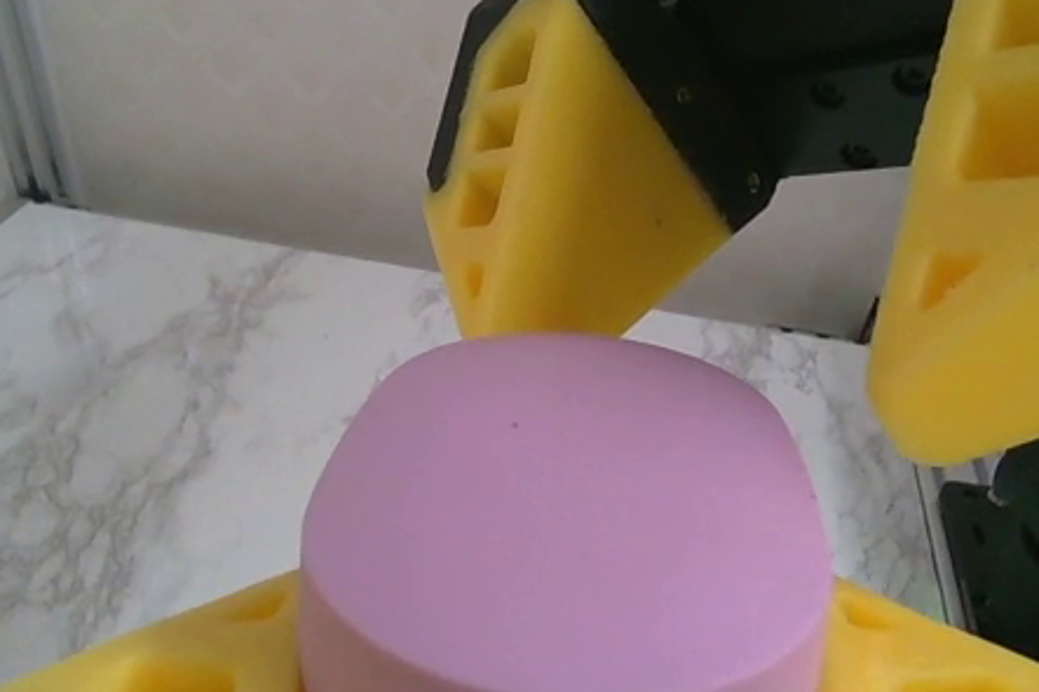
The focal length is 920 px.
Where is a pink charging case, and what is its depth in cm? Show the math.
Location: (561, 580)
Opposite edges: (299, 621), (826, 621)
Apparent size = 826 − 299 = 527 px
Physical size ≈ 3.6 cm
Distance from the camera = focal length × physical size ÷ apparent size = 920 × 3.6 ÷ 527 = 6.3 cm
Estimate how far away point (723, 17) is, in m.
0.162
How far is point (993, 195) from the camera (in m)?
0.083
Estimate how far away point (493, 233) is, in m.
0.137
